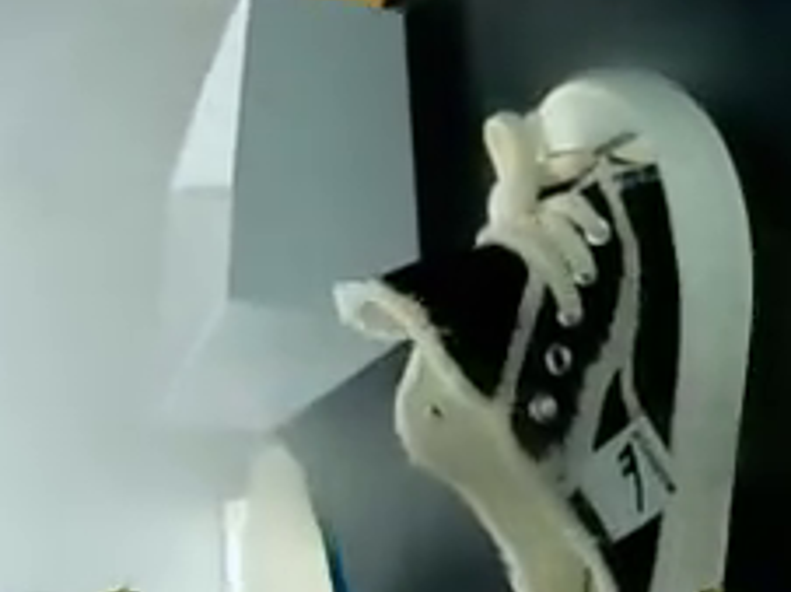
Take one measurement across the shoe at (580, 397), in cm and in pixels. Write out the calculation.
True size ~ 14.3 cm
Edges: (428, 470), (751, 317)
Size in pixels = sqrt((751 - 428)**2 + (470 - 317)**2) = 357 px
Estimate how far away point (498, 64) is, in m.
0.46
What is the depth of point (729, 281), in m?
0.26
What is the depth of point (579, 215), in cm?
26.3
